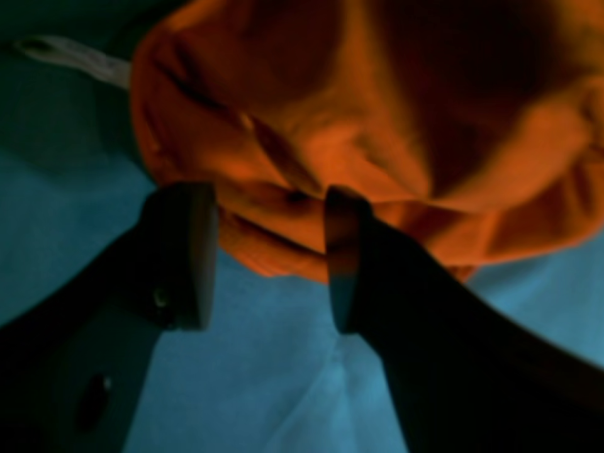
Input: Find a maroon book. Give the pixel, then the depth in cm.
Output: There isn't a maroon book in this view.
